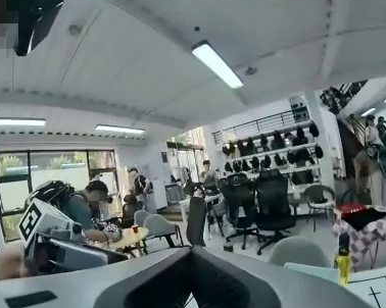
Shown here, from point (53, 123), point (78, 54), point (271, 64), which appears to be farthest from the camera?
point (53, 123)

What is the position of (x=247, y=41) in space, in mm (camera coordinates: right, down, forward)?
(748, -1583, 1877)

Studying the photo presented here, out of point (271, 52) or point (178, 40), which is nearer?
point (178, 40)

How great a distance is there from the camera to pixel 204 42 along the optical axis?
1.485m

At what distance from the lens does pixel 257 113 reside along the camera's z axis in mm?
7292

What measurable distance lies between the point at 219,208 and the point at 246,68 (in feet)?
8.854

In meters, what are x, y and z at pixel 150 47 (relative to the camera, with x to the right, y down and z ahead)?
(-0.530, -1.372, 1.769)

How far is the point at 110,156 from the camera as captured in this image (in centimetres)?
457.5

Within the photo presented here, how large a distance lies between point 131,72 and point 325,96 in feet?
19.806

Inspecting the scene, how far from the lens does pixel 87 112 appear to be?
2547mm

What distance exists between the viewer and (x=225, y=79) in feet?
7.141

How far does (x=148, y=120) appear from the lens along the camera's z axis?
3654 millimetres

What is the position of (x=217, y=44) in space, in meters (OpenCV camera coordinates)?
(0.324, -1.508, 1.910)

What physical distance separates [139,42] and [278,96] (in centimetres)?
311.3

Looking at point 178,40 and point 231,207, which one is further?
point 231,207

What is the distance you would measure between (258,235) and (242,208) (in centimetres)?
62.4

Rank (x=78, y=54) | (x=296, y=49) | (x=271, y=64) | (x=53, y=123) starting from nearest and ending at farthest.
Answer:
1. (x=78, y=54)
2. (x=296, y=49)
3. (x=271, y=64)
4. (x=53, y=123)

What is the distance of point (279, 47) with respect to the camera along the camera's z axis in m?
1.989

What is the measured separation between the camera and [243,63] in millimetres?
2355

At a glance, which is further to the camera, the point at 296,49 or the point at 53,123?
the point at 53,123

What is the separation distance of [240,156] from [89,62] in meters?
3.136

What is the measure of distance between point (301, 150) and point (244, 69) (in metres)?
1.794

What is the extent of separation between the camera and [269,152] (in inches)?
114.46
